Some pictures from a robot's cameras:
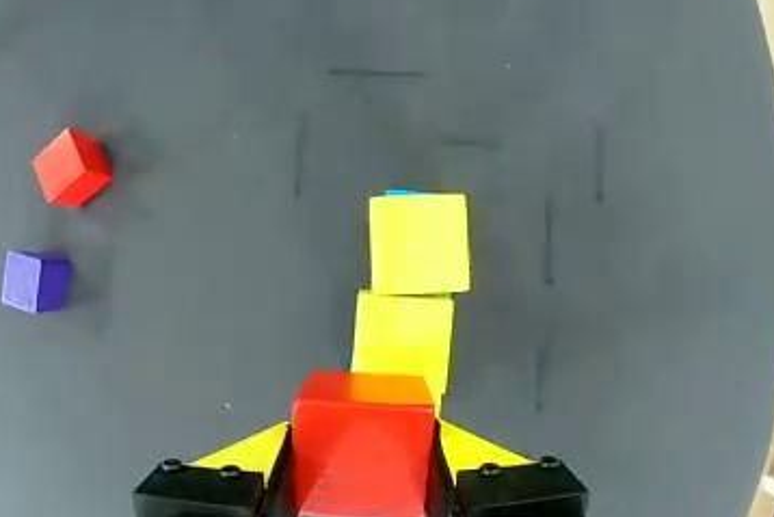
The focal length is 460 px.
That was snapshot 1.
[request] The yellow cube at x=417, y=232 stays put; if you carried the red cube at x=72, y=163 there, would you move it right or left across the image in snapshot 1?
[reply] Right
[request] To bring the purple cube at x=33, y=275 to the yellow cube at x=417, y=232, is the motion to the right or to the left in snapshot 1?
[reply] Right
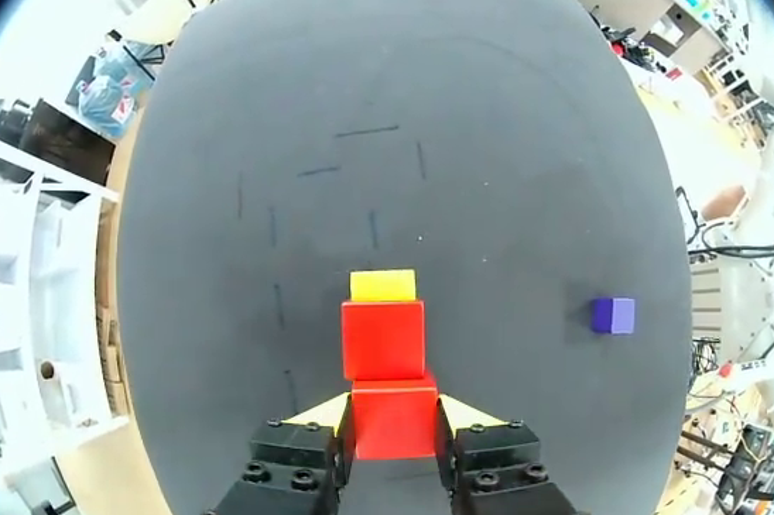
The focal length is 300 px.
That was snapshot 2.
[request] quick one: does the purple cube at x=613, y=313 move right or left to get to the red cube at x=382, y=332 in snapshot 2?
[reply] Left
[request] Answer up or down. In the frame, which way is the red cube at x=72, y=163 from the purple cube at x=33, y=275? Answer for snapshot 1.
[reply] Up
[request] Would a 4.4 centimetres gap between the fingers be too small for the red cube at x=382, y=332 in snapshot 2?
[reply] No
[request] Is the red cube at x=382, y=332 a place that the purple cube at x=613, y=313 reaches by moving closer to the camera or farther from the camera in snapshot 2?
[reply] Closer
